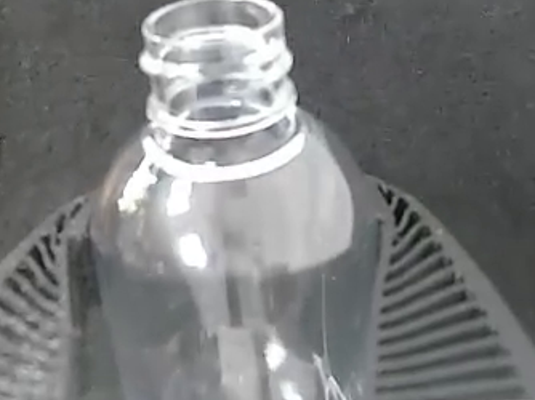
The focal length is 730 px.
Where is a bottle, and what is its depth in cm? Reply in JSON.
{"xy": [237, 216], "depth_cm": 11.0}
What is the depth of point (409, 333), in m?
0.094
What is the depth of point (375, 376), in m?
0.089
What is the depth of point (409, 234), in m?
0.114
